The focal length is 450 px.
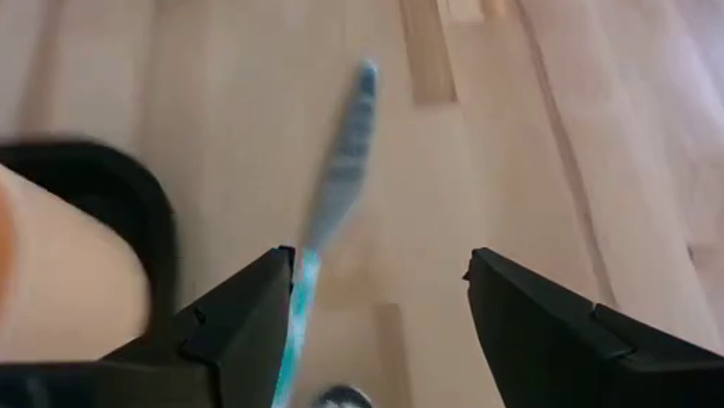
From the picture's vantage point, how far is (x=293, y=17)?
0.259 metres

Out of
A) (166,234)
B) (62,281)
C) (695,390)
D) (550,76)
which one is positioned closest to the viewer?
(695,390)

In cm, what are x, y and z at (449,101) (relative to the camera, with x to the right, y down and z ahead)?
(4.6, -5.4, 23.8)

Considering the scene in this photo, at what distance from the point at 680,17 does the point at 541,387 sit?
26.5 centimetres

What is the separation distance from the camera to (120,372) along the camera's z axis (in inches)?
1.44

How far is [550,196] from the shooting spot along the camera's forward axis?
0.718 feet

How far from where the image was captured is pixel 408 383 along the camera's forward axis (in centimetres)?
19.2

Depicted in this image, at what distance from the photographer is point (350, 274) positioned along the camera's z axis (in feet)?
0.681

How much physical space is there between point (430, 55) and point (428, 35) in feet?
0.043

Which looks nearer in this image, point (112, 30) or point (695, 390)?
point (695, 390)

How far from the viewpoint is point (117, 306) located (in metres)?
0.176

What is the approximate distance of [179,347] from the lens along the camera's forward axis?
0.060 metres

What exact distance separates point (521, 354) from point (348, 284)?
12.7cm

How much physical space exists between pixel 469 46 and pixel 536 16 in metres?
0.044

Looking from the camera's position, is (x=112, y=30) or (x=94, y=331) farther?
(x=112, y=30)

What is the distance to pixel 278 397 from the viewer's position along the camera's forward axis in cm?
18.7

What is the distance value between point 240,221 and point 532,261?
0.448 ft

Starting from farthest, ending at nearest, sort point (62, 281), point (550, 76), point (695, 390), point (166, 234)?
point (550, 76), point (166, 234), point (62, 281), point (695, 390)

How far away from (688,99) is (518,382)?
221 mm

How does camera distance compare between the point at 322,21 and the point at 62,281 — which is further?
the point at 322,21

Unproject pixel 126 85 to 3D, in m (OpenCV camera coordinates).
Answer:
(-0.131, -0.065, 0.245)

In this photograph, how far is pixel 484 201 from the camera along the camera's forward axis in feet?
0.718

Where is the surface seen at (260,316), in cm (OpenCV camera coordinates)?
(-1.7, 1.9, 7.5)
